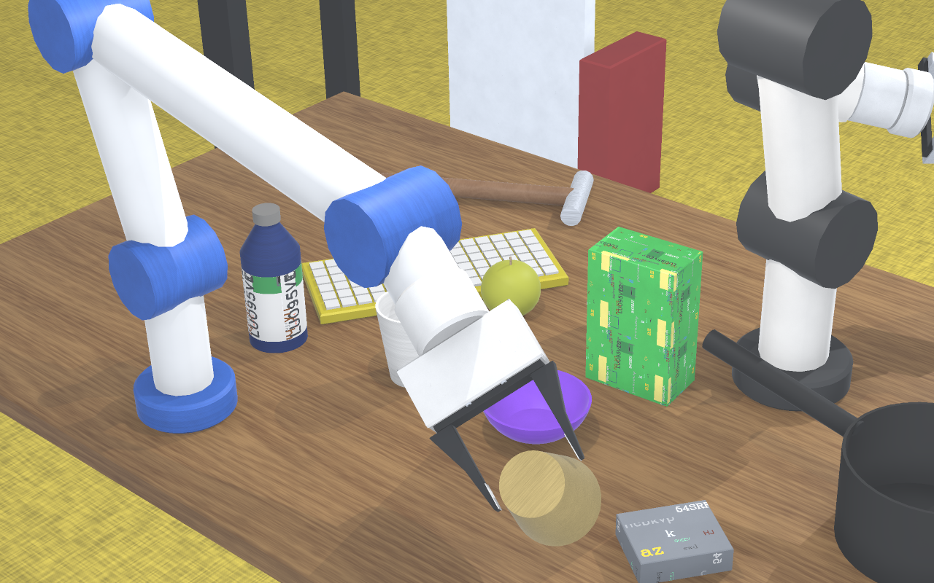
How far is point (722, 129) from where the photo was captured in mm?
3959

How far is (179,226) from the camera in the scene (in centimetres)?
148.8

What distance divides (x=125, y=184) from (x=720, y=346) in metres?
0.60

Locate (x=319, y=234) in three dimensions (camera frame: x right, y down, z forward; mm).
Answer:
(-188, -73, 1932)

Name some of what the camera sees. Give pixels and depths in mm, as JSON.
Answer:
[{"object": "box", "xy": [643, 315], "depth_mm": 1547}]

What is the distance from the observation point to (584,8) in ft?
11.07

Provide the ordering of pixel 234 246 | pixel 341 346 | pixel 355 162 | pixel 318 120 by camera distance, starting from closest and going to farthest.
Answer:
pixel 355 162 → pixel 341 346 → pixel 234 246 → pixel 318 120

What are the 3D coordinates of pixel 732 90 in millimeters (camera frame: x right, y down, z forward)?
(294, -224, 1672)

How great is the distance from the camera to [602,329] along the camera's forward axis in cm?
158.9

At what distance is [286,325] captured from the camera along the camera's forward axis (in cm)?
167.5

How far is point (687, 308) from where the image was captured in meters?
1.55

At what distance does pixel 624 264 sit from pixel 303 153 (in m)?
0.39

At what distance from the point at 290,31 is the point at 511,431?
334.4 cm

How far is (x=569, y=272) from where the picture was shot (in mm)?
1832

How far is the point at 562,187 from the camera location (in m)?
1.98

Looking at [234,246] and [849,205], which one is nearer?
[849,205]

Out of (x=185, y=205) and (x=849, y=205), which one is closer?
(x=849, y=205)

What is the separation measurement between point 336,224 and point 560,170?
32.99 inches
